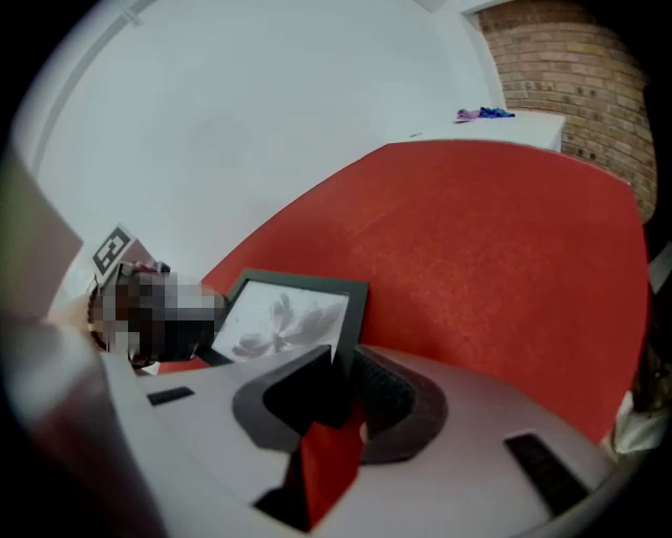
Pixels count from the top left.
Question: Is the point at [305, 180] less than 40 cm away from where the picture was taken? True or false?
Answer: False.

Question: Is the point at [311, 274] less than 30 cm away from where the picture was taken? True or false?
Answer: True.

Question: Is the point at [423, 271] less than 20 cm away from where the picture was taken? True or false?
Answer: True.

Question: Is the point at [377, 380] less than 16 cm away from where the picture was taken? True or false?
Answer: True.

